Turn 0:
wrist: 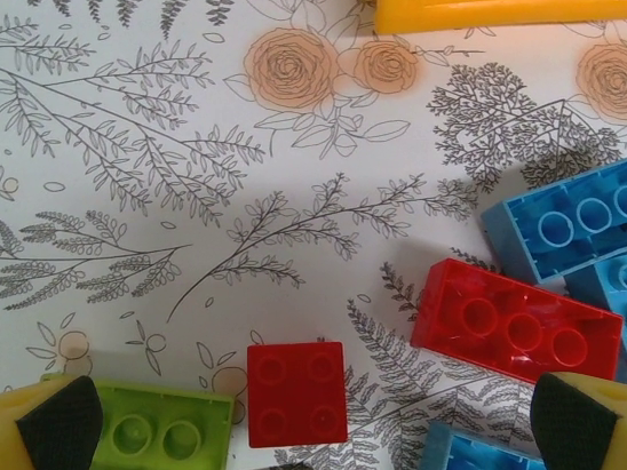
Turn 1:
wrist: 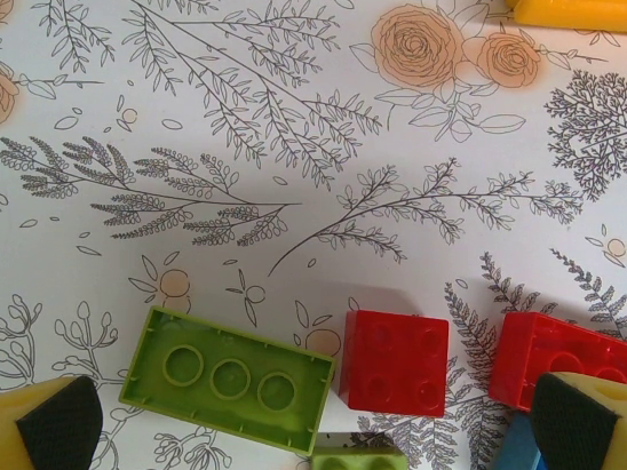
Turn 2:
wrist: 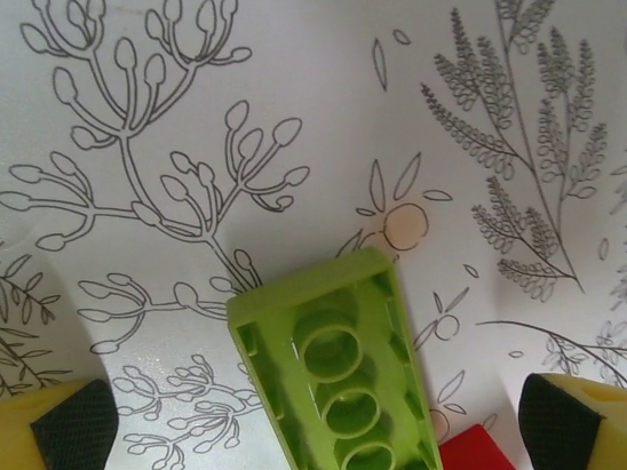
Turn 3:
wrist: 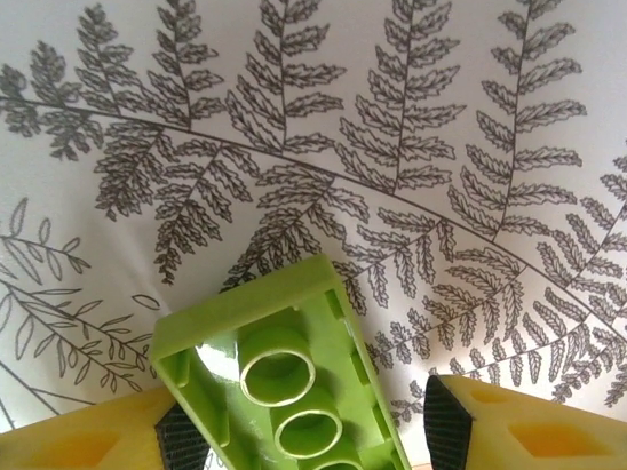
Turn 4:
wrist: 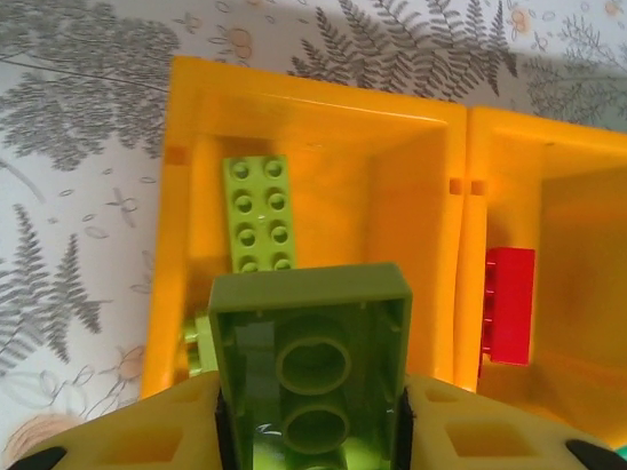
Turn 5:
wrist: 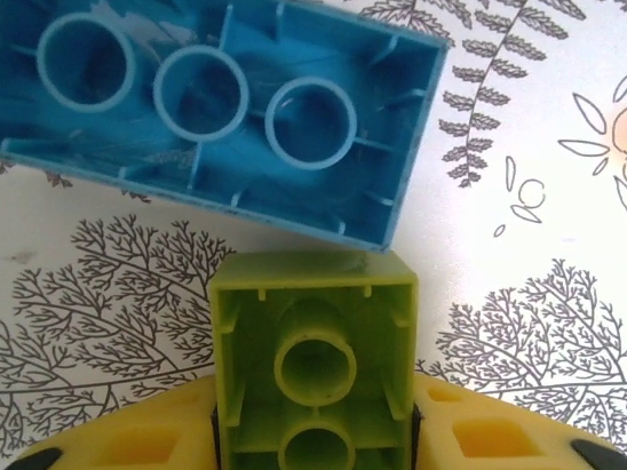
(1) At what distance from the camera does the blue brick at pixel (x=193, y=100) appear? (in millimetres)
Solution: 73 mm
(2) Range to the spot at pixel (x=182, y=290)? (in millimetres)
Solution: 90 mm
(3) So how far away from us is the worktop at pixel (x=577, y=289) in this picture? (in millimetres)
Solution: 97 mm
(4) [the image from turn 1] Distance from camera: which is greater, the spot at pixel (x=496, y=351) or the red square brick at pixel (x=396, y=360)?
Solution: the spot at pixel (x=496, y=351)
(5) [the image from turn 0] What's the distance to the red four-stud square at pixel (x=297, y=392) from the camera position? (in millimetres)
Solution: 140 mm
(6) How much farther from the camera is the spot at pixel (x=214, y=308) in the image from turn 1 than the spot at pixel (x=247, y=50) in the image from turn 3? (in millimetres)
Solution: 96 mm
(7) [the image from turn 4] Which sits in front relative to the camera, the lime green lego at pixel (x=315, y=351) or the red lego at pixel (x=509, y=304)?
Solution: the lime green lego
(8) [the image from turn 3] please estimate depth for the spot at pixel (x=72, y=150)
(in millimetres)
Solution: 65 mm
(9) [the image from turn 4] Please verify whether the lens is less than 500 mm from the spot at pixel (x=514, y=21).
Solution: yes
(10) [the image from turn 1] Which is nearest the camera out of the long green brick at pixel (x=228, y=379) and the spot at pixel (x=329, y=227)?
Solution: the long green brick at pixel (x=228, y=379)
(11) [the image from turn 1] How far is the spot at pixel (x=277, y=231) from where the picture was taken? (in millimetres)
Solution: 168 mm
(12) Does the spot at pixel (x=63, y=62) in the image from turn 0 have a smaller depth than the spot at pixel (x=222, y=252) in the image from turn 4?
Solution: yes
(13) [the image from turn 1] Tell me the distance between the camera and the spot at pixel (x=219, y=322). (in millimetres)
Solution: 160 mm
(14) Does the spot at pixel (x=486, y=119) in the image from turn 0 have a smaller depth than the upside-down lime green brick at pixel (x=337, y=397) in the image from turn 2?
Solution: no
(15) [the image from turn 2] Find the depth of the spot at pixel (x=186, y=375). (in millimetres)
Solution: 95 mm
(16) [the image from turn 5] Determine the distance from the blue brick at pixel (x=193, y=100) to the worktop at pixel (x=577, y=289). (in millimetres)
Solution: 87 mm
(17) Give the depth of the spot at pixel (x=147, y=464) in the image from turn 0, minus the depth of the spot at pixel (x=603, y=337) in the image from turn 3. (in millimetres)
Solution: 35 mm
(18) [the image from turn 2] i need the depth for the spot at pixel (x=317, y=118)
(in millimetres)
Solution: 84 mm
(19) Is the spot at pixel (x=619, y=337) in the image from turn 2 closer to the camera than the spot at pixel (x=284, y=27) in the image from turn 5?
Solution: no
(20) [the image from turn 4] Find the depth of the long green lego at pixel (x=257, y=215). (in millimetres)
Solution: 216 mm
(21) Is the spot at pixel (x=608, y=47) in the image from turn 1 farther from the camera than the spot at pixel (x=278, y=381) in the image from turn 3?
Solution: yes
